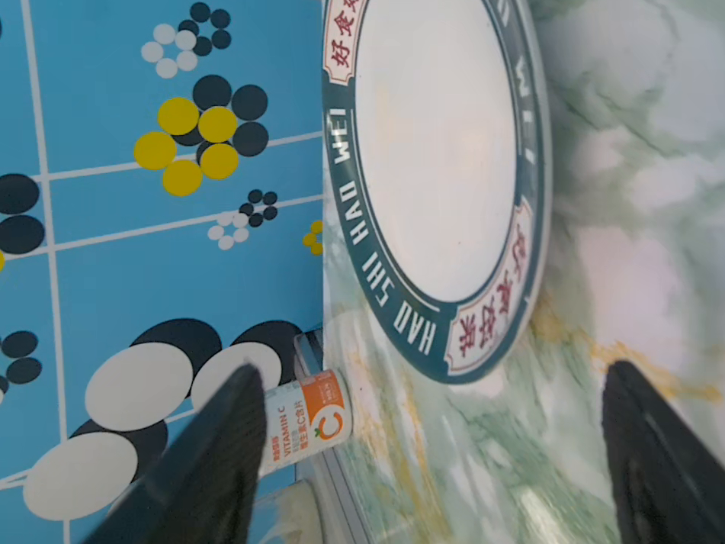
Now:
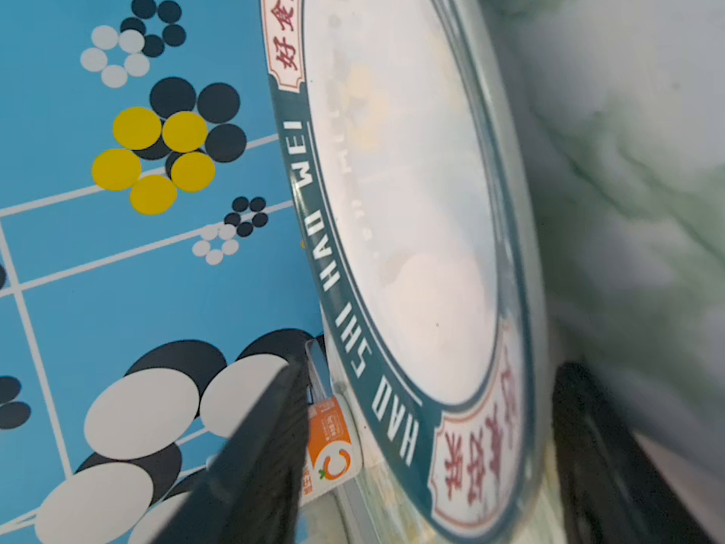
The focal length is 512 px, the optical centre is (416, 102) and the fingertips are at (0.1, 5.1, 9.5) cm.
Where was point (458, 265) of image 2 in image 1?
[478, 196]
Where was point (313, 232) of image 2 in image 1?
[346, 198]
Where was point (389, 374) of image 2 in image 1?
[409, 298]
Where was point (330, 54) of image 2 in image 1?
[386, 52]
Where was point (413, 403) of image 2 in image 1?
[431, 312]
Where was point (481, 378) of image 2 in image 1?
[495, 262]
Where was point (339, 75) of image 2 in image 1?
[391, 69]
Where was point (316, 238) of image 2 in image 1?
[348, 203]
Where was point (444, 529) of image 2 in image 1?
[456, 376]
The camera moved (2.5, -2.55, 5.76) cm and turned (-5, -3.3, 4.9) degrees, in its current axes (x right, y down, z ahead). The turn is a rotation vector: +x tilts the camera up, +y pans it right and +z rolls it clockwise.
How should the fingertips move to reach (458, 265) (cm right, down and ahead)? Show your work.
Match in image 1: (478, 196)
Lens distortion: small
Corrected for the turn = (478, 196) rotated by (5, 3.3, -4.9) degrees = (513, 144)
Parallax in y = 144 - 265 = -121 px
Pixels from centre = 144 - 102 = 42 px
Depth = (focal length · move down - pixels from centre · move ahead) / parallax = (512 · (-2.55) - 42 · 5.76) / (-121) = (-1305.6 - 241.92) / (-121) = -1547.52 / (-121) = 12.8 cm
Right of the camera ≈ 1.1 cm
Down from the camera ≈ 3.8 cm
Offset = (right, down, depth) - fingertips = (1.1, 3.8, 12.8) - (0.1, 5.1, 9.5) = (1.0, -1.3, 3.3) cm
Between the fingers? no
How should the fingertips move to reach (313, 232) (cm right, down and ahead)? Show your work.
Match in image 1: (346, 198)
Lens distortion: small
Corrected for the turn = (346, 198) rotated by (5, 3.3, -4.9) degrees = (383, 156)
Parallax in y = 156 - 232 = -76 px
Pixels from centre = 156 - 102 = 54 px
Depth = (focal length · move down - pixels from centre · move ahead) / parallax = (512 · (-2.55) - 54 · 5.76) / (-76) = (-1305.6 - 311.04) / (-76) = -1616.64 / (-76) = 21.3 cm
Right of the camera ≈ -4.3 cm
Down from the camera ≈ 5.1 cm
Offset = (right, down, depth) - fingertips = (-4.3, 5.1, 21.3) - (0.1, 5.1, 9.5) = (-4.4, 0.0, 11.8) cm
Between the fingers? no
